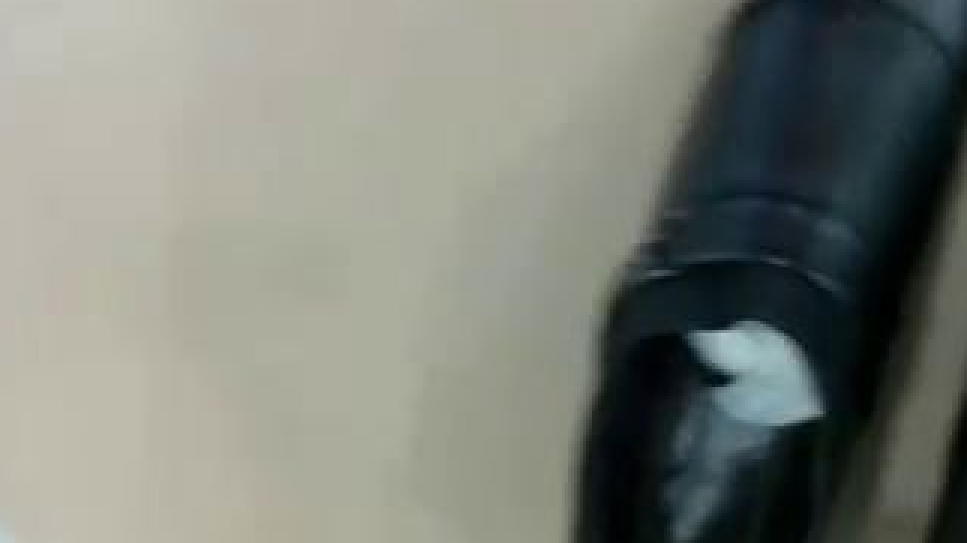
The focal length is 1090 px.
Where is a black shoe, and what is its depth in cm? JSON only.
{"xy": [755, 301], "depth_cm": 26.7}
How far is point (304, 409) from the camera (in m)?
0.400
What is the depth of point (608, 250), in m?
0.370
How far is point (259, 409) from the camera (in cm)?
40.5
